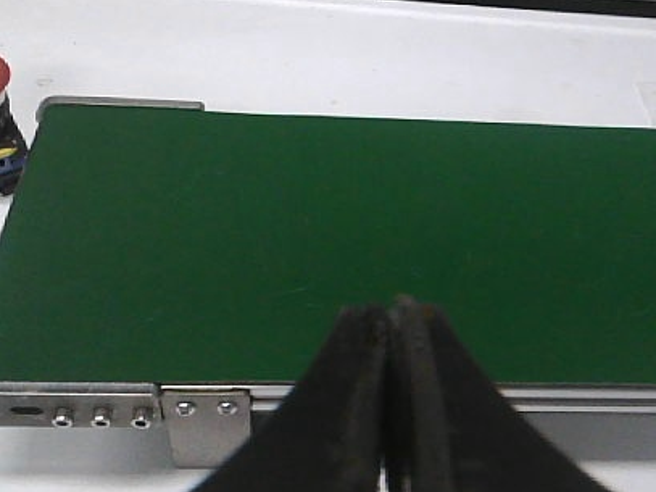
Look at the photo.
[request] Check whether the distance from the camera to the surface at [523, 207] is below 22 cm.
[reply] no
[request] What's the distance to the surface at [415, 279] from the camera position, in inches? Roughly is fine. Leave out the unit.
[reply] 14
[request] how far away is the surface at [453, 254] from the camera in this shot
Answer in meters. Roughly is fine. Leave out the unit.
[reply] 0.35
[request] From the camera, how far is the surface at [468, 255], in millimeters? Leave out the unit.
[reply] 353
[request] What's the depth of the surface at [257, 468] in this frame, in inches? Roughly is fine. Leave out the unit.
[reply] 3
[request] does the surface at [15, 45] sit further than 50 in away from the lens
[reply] no
